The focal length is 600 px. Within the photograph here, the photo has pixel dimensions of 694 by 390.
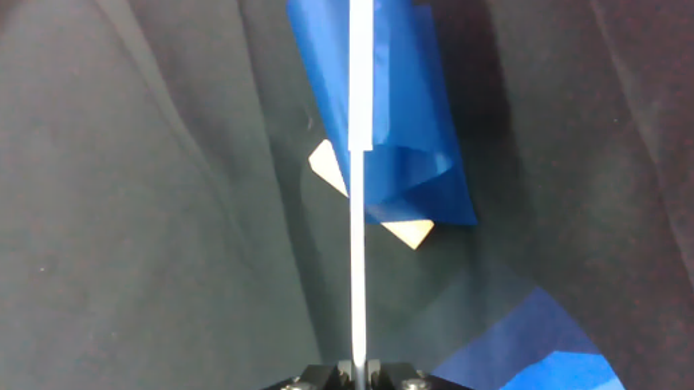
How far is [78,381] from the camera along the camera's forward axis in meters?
0.328

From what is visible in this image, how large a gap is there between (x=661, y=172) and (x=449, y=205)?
0.126m

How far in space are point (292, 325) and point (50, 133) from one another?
0.584ft

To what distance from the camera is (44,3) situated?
1.220ft

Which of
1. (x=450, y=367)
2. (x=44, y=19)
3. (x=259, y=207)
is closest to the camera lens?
(x=450, y=367)

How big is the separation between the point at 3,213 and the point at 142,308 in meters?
0.097

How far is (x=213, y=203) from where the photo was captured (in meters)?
0.345

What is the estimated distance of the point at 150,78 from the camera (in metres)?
0.361

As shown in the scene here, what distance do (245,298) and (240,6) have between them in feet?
0.569

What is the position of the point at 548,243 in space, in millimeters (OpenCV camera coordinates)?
(113, 27, 334)

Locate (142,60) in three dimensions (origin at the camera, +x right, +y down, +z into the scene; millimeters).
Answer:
(-120, -79, 363)

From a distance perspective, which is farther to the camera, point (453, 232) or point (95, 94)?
point (95, 94)

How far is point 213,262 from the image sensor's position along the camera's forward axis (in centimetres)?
33.8

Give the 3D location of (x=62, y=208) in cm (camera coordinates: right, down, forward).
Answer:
(-15.9, 0.8, 34.7)

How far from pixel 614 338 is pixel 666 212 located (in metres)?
0.077

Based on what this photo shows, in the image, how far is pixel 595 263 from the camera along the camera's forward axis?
0.331 metres

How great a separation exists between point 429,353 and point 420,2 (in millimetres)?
206

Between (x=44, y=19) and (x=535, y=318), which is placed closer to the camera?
(x=535, y=318)

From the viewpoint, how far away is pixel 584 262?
1.086 ft

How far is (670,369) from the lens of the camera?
0.318 metres

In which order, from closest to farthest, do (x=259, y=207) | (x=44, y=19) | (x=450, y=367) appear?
1. (x=450, y=367)
2. (x=259, y=207)
3. (x=44, y=19)

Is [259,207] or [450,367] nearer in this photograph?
[450,367]

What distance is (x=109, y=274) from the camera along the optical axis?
33.9 cm
